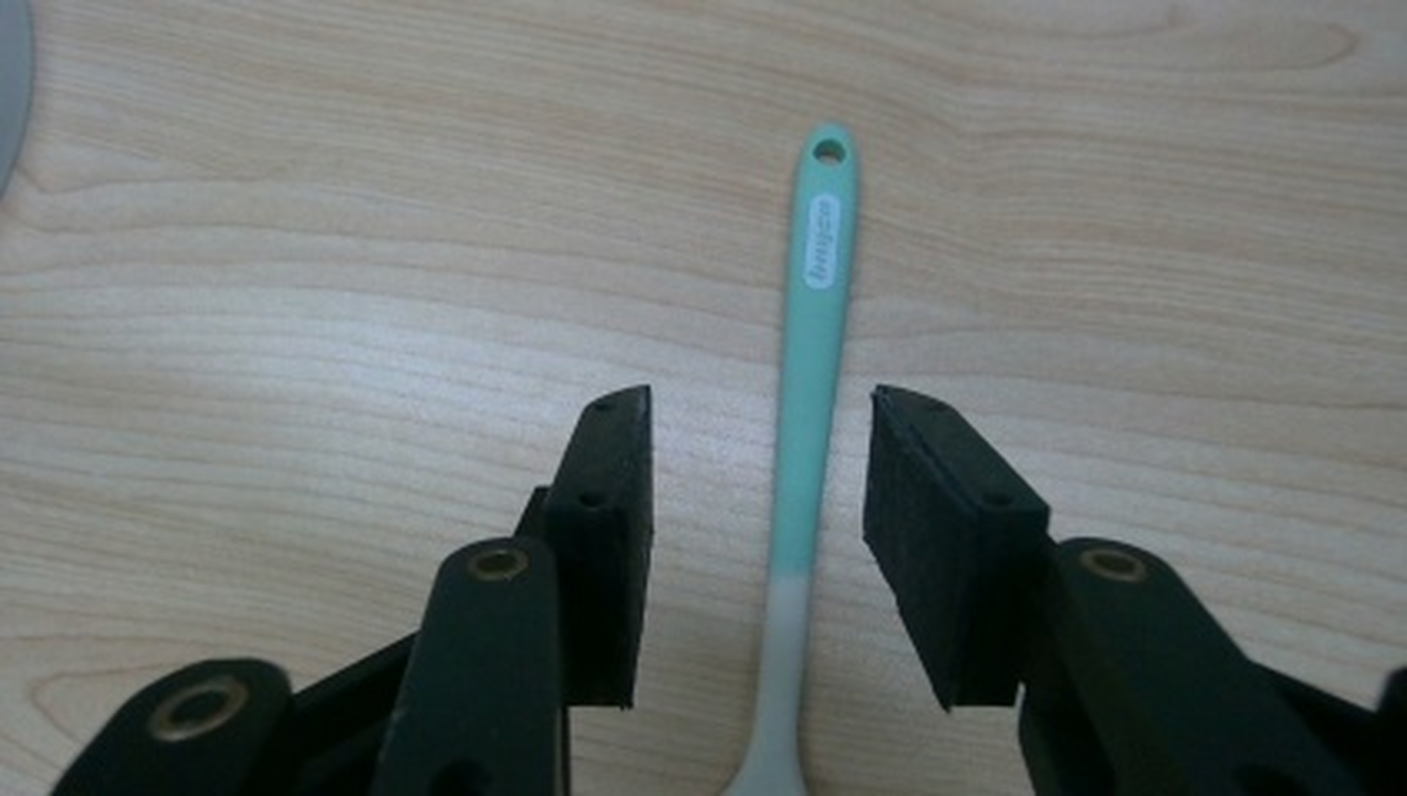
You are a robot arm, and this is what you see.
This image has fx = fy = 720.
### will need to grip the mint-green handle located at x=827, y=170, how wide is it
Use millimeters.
13 millimeters.

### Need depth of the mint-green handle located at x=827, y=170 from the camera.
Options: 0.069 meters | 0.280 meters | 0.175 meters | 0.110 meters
0.175 meters

